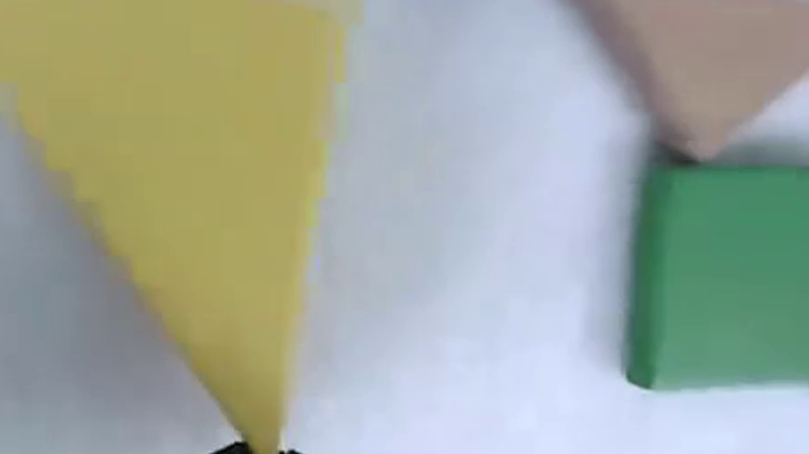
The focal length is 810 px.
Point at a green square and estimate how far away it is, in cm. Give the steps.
Position in the image: (741, 276)
Opposite edges: (738, 384), (749, 167)
Size in the image = √((749 - 738)² + (384 - 167)²) = 217 px
Physical size ≈ 4.0 cm
Depth = focal length × physical size / size in the image = 810 × 4.0 / 217 = 14.9 cm
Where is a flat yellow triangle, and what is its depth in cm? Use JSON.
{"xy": [173, 125], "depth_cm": 12.7}
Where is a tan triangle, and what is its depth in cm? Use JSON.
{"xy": [723, 44], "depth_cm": 13.8}
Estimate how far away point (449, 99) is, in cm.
13.5
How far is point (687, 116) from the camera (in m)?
0.140
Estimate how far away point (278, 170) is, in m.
0.131
